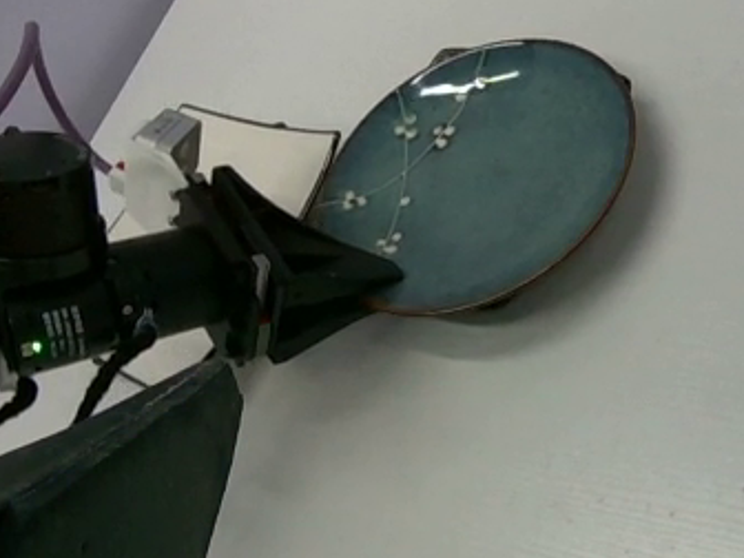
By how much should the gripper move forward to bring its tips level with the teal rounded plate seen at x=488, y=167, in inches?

Still 13 in.

